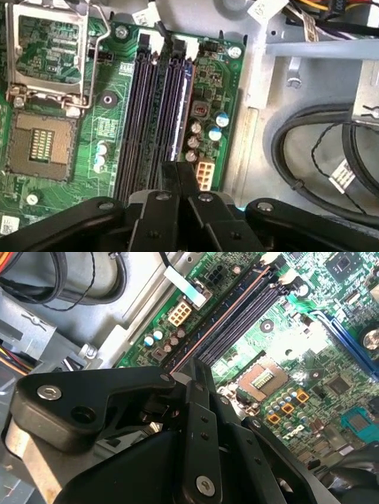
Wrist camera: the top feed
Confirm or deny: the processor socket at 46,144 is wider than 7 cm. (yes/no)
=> No.
